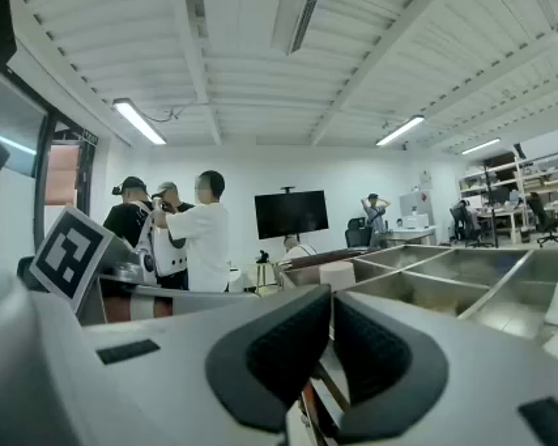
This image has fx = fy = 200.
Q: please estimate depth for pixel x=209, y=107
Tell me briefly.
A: The depth is 7.4 ft.
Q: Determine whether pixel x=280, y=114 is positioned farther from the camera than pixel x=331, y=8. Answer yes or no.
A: Yes
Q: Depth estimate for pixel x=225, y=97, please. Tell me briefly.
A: I'd say 7.6 ft.
